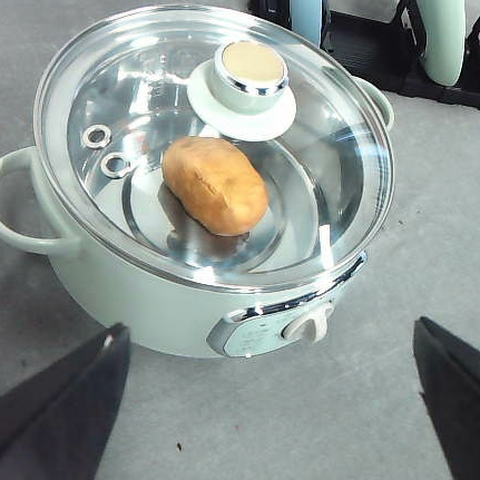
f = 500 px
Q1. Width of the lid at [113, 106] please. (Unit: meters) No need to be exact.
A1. 0.24 meters

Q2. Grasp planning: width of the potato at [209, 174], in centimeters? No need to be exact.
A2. 6 centimeters

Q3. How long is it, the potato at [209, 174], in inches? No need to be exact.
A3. My estimate is 3 inches.

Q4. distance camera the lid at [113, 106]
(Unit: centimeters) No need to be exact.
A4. The lid at [113, 106] sits about 38 centimeters away.

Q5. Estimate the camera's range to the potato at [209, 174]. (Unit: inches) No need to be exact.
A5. Somewhere near 15 inches.

